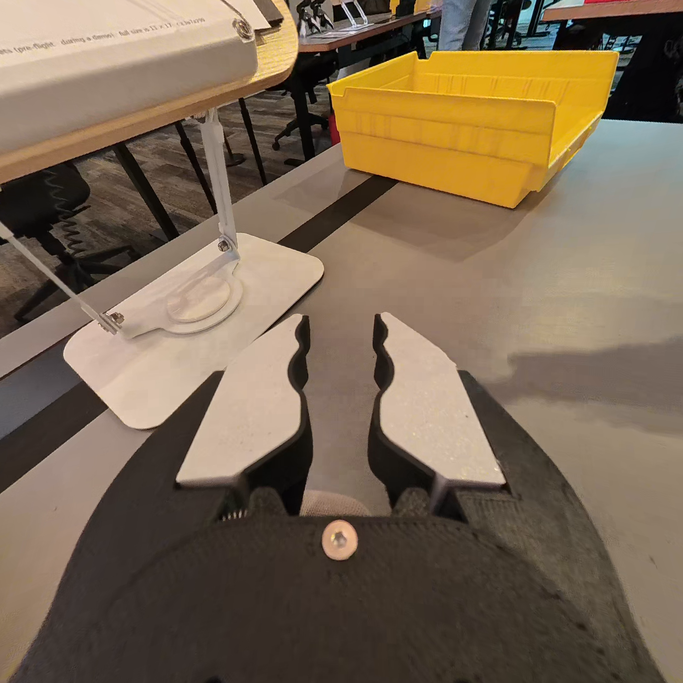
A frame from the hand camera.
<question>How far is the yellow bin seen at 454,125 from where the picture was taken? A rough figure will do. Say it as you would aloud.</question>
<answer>three hundred twelve millimetres</answer>
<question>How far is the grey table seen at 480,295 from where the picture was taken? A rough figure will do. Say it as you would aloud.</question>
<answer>two hundred fifty-nine millimetres</answer>
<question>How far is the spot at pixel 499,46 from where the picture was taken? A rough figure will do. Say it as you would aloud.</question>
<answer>four thousand sixty-nine millimetres</answer>
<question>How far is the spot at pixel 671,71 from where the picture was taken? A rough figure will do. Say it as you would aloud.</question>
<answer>one thousand two hundred seventeen millimetres</answer>
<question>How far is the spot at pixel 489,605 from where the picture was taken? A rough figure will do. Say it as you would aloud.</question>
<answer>forty-two millimetres</answer>
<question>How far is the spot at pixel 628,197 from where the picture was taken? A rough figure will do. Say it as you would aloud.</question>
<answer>three hundred twenty-eight millimetres</answer>
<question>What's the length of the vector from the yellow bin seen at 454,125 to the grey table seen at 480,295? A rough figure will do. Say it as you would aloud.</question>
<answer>two hundred one millimetres</answer>
